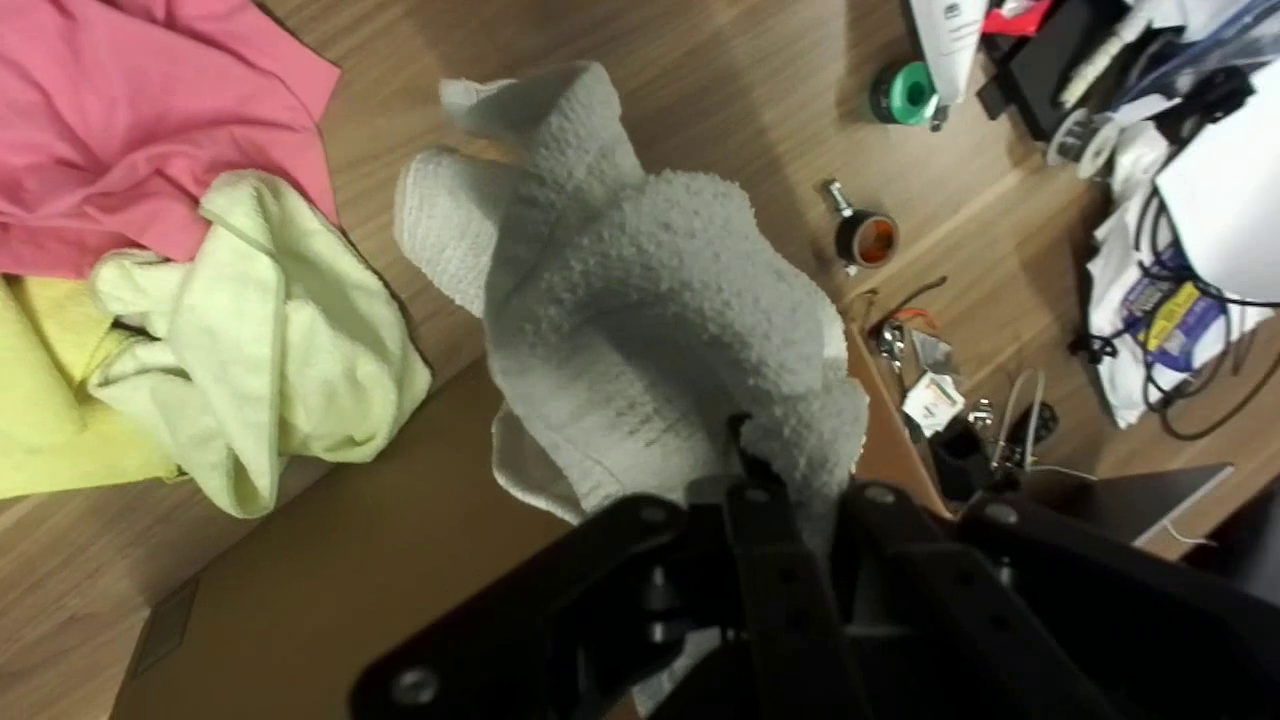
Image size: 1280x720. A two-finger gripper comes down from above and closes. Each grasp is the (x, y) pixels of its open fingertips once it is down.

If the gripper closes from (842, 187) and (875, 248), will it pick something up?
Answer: No

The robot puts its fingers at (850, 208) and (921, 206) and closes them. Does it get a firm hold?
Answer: No

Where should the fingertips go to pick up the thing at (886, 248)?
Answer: [[859, 193], [867, 273]]

